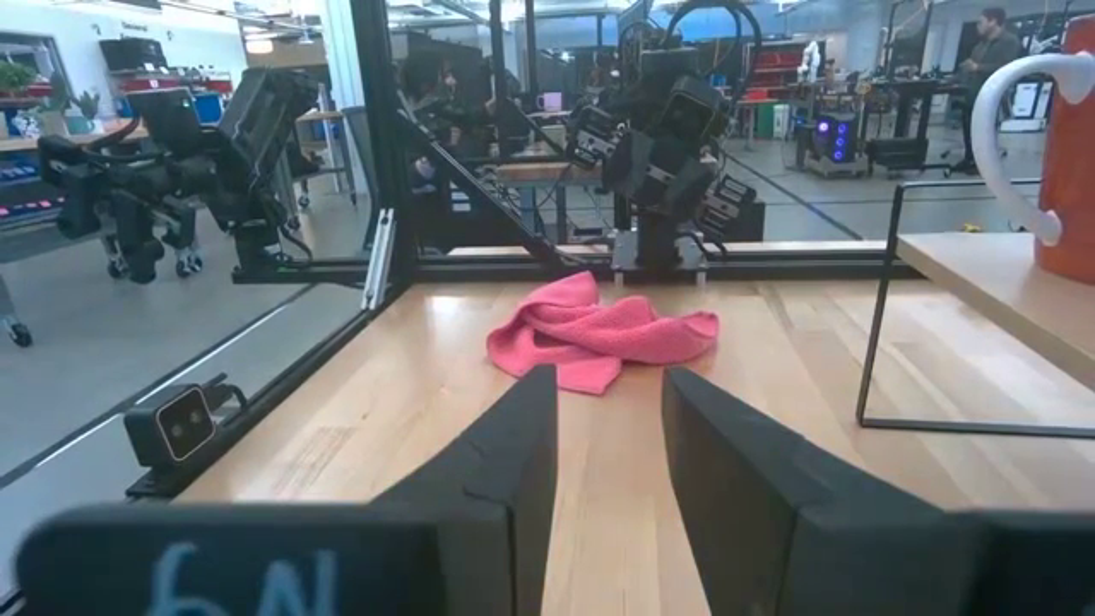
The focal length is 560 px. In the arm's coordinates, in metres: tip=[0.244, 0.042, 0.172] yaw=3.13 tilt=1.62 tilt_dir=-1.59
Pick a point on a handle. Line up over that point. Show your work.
Handle: at (1032, 214)
Spot straight below the gripper: below the image
Offset right in the image ~ 0.232 m
Offset up in the image ~ 0.178 m
Image right, in the arm's axes = (cos(yaw), sin(yaw)) = (cos(3.13), sin(3.13)) = (-1.000, 0.012)
Image up, in the arm's axes = (-sin(yaw), cos(yaw)) = (-0.012, -1.000)
Move = offset right * image right + offset up * image up = 0.232 * (-1.000, 0.012) + 0.178 * (-0.012, -1.000) = (-0.234, -0.175) m
New position = tip + move = (0.244, 0.042) + (-0.234, -0.175) = (0.010, -0.133) m
Distance to move = sqrt((-0.234)**2 + (-0.175)**2) = 0.292 m
Lined up already (within 0.02 m)? 0.292 >= 0.02, so no
